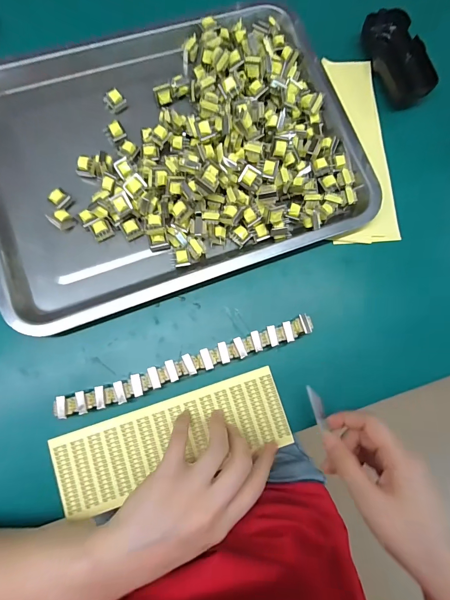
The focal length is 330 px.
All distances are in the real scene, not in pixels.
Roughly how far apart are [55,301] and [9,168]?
0.474ft

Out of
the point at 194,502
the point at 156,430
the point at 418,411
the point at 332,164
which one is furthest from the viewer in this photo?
the point at 418,411

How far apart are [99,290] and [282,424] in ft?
0.75

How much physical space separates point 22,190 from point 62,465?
0.27 metres

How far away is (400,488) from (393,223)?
255mm

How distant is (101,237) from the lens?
12.78 inches

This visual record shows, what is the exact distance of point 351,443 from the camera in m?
0.29

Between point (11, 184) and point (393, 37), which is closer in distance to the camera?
point (11, 184)

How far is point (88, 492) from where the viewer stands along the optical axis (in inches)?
11.50

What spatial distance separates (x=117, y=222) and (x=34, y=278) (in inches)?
3.85

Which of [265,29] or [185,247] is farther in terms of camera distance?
[265,29]

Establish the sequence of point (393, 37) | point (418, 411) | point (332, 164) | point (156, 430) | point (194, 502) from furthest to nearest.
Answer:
point (418, 411) > point (393, 37) > point (332, 164) > point (156, 430) > point (194, 502)

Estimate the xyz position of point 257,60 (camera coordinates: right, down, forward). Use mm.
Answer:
(33, -242, 333)

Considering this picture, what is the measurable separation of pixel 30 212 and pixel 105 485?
274 millimetres

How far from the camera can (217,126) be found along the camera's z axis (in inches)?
12.48

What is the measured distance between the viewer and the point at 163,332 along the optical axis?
1.062 feet

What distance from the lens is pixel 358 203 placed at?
0.35 metres

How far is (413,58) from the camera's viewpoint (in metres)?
0.38

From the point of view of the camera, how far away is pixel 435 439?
63.1 centimetres

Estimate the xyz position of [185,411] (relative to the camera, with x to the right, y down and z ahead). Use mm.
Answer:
(-38, 106, 310)

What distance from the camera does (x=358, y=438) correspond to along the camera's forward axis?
0.29m

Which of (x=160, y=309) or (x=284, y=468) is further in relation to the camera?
(x=284, y=468)

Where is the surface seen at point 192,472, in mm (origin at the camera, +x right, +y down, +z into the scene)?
(-25, 136, 255)
